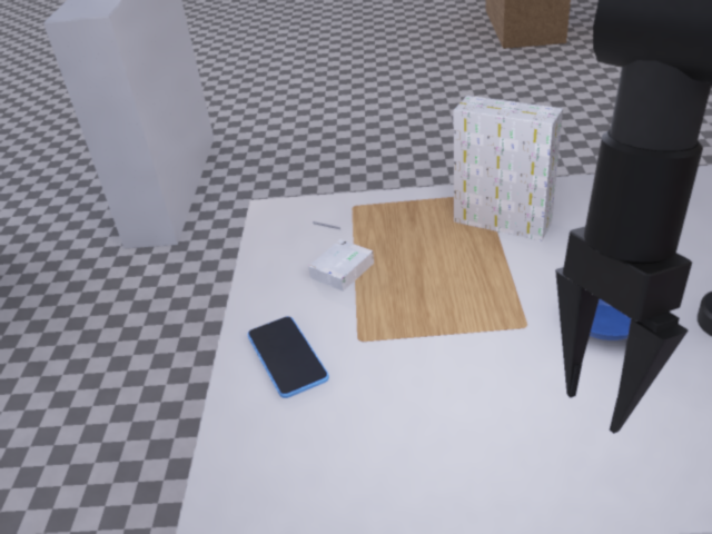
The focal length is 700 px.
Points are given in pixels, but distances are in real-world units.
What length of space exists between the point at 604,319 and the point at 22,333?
168.6cm

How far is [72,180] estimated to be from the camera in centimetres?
275.4

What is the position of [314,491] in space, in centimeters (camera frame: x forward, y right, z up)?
(82.7, -4.9, -26.3)

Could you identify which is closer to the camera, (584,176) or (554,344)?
(554,344)

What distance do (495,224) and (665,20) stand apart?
83.4cm

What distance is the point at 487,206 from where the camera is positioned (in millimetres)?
1184

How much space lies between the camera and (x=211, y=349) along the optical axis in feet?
6.29

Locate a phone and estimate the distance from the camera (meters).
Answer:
(287,357), 0.996 meters

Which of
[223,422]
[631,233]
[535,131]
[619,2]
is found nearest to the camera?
[619,2]

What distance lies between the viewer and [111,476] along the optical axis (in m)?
1.61

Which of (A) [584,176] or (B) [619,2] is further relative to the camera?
(A) [584,176]

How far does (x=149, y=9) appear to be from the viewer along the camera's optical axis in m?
2.21

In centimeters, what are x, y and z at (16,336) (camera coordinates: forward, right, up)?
(203.6, -98.3, -20.1)

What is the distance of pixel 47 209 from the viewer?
8.513 feet

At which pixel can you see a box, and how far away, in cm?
[340,265], 112.6 cm

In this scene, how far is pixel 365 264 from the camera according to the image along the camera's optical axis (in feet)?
3.75

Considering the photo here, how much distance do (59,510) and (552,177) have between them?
4.124 ft

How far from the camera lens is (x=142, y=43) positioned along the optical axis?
2.13 m

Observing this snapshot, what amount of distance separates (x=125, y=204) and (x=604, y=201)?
6.603 feet
